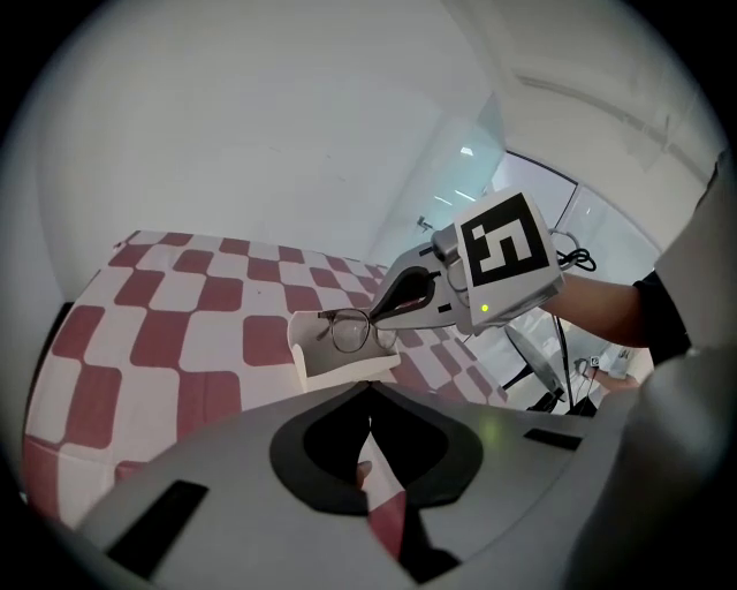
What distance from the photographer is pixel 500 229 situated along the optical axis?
3.70 inches

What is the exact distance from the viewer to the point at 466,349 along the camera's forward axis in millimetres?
452

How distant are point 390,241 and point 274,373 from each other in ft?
4.641

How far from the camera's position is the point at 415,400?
8.1 centimetres

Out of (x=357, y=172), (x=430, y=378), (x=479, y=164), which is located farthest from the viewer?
(x=479, y=164)

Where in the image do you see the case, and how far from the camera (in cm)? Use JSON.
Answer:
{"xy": [334, 364], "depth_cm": 22.4}

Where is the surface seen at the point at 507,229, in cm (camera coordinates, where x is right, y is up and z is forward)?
(8.9, 4.2, 9.0)

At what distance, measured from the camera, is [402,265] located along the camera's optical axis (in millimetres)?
195

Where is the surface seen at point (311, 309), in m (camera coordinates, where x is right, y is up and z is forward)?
(-0.100, -0.024, 0.298)

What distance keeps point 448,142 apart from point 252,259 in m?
1.581

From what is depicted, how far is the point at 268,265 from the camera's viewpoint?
339mm

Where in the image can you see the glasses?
(347, 330)

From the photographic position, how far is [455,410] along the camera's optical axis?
0.063 m

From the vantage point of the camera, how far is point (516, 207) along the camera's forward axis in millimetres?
83

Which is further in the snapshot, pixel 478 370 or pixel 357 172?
pixel 357 172

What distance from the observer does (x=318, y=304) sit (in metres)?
0.317

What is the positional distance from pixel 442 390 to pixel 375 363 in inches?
5.81

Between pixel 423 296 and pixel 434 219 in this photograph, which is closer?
pixel 423 296

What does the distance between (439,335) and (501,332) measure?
1715mm
